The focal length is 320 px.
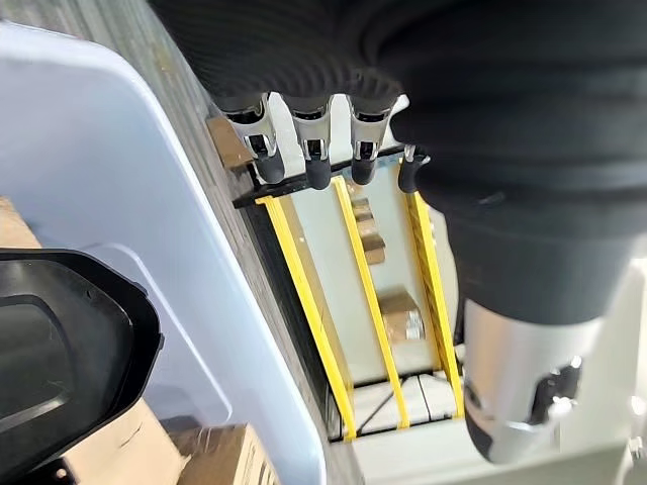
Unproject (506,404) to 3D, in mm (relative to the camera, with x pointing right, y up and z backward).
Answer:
(40, -33, -72)

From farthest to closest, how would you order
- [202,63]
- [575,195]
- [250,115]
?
[250,115], [202,63], [575,195]

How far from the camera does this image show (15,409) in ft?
0.53

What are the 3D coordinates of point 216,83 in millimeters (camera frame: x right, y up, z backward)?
(-32, 51, -91)

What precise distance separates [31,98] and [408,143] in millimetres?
232

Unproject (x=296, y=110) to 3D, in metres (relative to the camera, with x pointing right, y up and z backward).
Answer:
(-0.015, 0.064, -0.136)

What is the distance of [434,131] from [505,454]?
0.262 feet

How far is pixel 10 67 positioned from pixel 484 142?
0.23 meters

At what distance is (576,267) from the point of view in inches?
2.12

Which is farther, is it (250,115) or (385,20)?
(250,115)

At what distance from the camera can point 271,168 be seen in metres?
0.17

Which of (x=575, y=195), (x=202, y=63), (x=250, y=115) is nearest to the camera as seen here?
(x=575, y=195)

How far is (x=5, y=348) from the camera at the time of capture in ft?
0.56

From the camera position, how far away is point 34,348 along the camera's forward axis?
0.18 meters

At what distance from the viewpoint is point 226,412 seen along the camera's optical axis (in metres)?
0.36

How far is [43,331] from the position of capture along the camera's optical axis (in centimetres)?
19.2

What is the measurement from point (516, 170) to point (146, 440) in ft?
0.95

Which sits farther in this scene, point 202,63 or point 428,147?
point 202,63

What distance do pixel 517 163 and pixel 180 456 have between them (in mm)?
338

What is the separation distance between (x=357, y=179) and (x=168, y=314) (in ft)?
0.77

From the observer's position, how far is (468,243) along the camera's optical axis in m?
0.06

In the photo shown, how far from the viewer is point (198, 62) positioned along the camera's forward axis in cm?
8.3

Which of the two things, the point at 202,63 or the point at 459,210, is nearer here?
the point at 459,210
